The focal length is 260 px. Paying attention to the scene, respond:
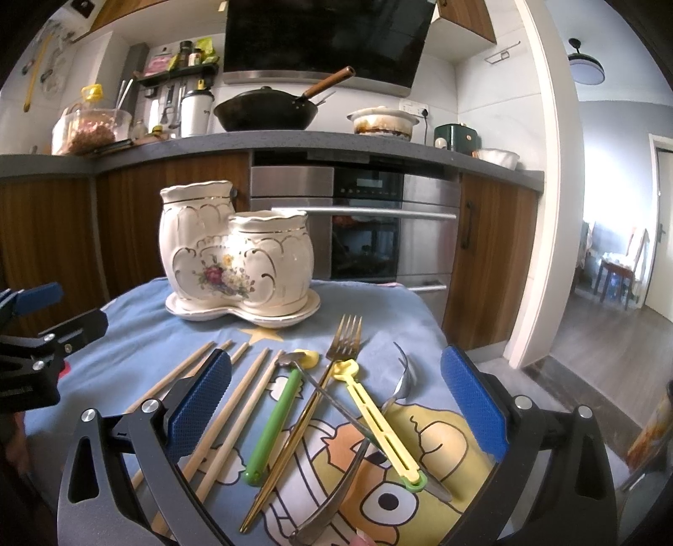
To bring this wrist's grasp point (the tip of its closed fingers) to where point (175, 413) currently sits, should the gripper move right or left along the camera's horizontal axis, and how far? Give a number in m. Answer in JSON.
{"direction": "left", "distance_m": 0.051}

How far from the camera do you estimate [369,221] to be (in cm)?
65.0

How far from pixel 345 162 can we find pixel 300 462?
0.688m

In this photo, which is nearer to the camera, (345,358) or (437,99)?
(345,358)

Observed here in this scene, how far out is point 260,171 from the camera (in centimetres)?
55.6

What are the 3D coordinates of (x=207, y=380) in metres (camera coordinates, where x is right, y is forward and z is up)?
(-0.048, 0.083, -0.038)

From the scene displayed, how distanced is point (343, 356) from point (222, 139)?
0.534 m

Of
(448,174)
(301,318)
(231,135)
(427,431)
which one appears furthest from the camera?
(448,174)

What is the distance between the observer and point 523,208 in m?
0.758

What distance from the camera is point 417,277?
733mm

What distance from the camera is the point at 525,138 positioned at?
747 mm

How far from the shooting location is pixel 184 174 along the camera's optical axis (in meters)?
0.508

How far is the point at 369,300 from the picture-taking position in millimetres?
331

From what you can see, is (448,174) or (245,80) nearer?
(448,174)

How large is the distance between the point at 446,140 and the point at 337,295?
108.2 cm

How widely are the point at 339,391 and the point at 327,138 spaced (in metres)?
0.542

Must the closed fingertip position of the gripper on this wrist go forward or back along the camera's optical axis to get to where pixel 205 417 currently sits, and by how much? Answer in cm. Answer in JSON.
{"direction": "back", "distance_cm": 5.3}

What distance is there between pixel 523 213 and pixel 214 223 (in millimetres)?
994

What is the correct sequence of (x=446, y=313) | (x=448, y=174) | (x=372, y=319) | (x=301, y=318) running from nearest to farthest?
(x=301, y=318), (x=372, y=319), (x=448, y=174), (x=446, y=313)

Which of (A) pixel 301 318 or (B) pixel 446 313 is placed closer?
(A) pixel 301 318

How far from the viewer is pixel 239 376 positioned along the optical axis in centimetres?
18.9

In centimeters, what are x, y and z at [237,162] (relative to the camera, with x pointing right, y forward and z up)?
(-23.6, 53.4, 27.2)

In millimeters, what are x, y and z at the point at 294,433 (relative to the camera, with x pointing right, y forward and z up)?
(-26, 137, -96)

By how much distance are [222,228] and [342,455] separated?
0.726 ft

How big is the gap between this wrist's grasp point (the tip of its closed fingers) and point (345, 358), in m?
0.098

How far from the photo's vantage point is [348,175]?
60.5cm

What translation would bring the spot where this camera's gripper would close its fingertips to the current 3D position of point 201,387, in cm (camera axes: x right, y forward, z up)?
(-4.9, -5.2, -0.2)
